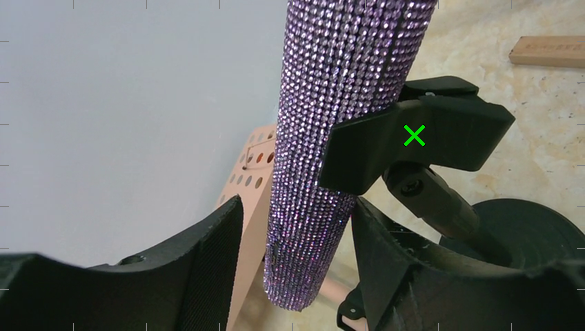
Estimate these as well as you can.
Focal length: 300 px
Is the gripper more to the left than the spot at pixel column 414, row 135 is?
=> Yes
